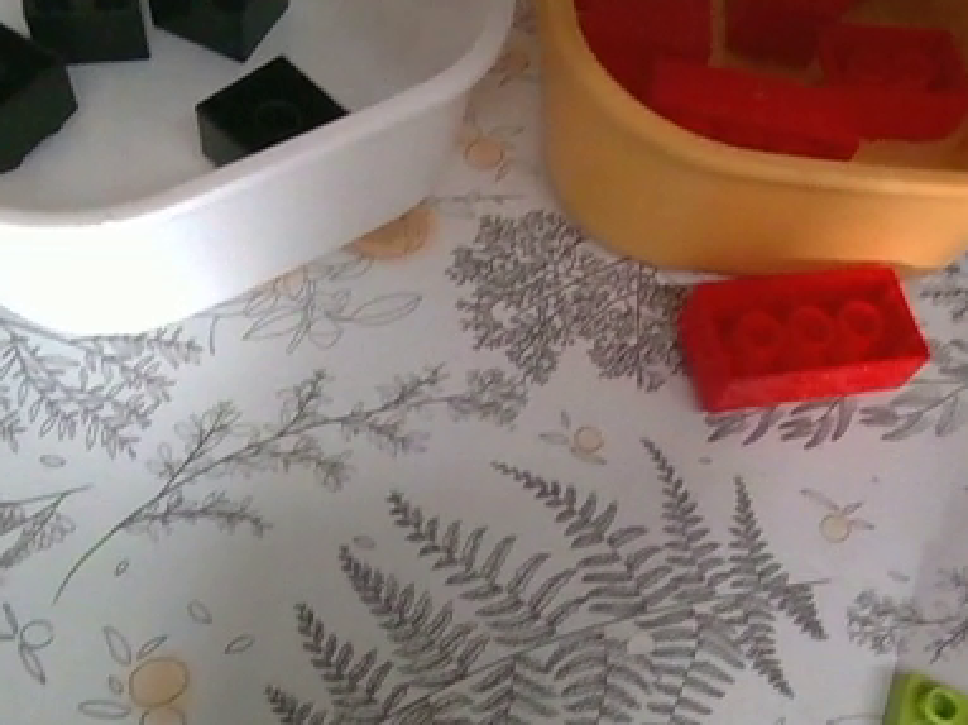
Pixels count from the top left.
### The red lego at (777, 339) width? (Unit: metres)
My estimate is 0.035 metres.

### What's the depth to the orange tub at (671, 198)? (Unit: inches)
About 10.3 inches from the camera.

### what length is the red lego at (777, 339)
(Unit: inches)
Around 2.6 inches long.

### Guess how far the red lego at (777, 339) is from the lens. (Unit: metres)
The red lego at (777, 339) sits about 0.274 metres away.

